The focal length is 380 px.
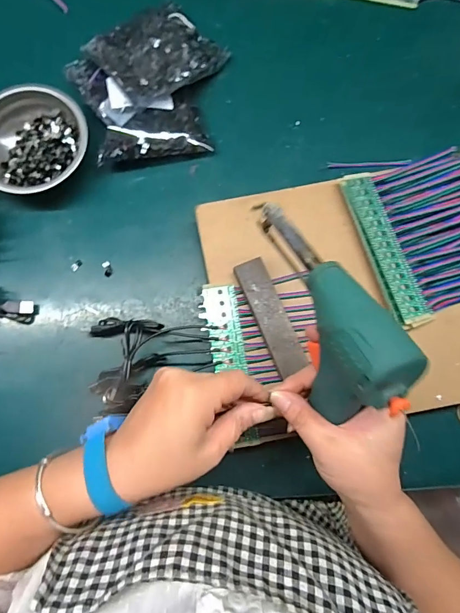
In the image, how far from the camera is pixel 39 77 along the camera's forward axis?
48.5cm

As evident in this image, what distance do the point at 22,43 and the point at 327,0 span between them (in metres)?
0.399

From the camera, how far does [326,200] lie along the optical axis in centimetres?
41.4

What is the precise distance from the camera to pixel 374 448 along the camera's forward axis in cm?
26.1

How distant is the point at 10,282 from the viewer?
1.398 ft

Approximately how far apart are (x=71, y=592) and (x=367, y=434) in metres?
0.218

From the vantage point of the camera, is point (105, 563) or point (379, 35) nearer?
point (105, 563)

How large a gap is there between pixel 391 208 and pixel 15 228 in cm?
42.5

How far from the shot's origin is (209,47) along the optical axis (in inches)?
18.28

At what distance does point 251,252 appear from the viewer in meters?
0.399

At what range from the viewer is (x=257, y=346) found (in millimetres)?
383

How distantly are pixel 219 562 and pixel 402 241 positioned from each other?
34.1cm

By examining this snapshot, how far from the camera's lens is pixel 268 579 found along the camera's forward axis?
9.42 inches

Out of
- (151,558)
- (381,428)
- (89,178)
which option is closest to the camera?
(151,558)

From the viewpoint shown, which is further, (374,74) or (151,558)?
(374,74)

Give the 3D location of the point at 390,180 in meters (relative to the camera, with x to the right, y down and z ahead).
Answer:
(0.170, -0.133, 0.419)

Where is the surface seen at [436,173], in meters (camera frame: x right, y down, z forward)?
(0.215, -0.138, 0.414)

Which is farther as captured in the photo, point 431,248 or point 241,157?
point 241,157

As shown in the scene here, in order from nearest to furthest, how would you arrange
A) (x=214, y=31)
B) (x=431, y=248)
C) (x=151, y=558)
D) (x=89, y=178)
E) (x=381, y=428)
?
(x=151, y=558) < (x=381, y=428) < (x=431, y=248) < (x=89, y=178) < (x=214, y=31)

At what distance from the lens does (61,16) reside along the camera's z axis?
49.6 cm

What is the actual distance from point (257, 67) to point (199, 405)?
1.438ft

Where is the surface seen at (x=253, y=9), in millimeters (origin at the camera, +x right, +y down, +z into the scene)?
(28, -380, 502)

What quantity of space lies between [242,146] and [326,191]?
12.3cm
